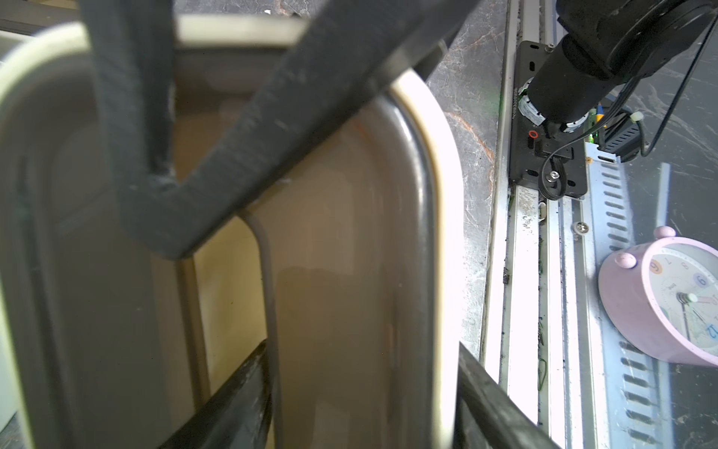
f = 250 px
How far to the left or right of where the gripper is pointing is the metal rail at (x=520, y=310) (millimeters)?

right 137

Going 60 millimetres along the direction the fingers point: short of the metal rail at (x=520, y=310) still? Return a boolean.

true

